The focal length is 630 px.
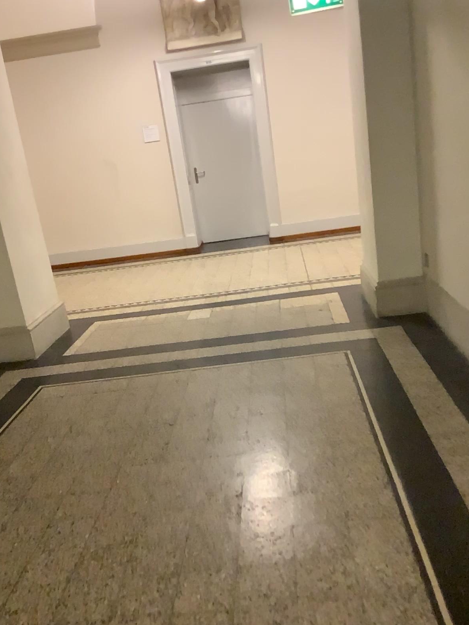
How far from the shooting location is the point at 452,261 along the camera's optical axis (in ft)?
12.3

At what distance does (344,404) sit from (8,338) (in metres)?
2.80

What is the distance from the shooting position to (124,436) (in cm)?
332

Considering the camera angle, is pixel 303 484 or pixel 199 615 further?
pixel 303 484

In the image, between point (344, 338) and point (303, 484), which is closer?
point (303, 484)

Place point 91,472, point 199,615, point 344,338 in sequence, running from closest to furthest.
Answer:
1. point 199,615
2. point 91,472
3. point 344,338

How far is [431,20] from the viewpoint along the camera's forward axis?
349 centimetres

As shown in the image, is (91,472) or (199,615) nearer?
(199,615)

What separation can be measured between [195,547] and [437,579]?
0.85 m

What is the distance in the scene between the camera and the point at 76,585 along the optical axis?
86.1 inches

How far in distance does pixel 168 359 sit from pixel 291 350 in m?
0.87

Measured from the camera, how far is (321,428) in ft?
10.1

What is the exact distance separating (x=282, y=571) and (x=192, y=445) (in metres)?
1.08

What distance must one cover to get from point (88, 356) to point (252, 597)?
301 centimetres

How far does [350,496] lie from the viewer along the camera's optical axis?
97.4 inches

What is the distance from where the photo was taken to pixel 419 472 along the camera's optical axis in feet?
8.37

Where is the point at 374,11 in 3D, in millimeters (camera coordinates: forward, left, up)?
(4155, -920, 1977)

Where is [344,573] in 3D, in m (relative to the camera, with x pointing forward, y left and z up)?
(2.05, -0.36, -0.86)

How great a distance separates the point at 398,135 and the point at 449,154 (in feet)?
2.99

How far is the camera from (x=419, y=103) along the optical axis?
13.8 ft

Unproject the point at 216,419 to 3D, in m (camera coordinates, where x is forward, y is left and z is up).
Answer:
(3.38, 0.09, -0.57)

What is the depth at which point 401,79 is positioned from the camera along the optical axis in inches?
168

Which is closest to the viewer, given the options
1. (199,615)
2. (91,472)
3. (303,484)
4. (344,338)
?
(199,615)
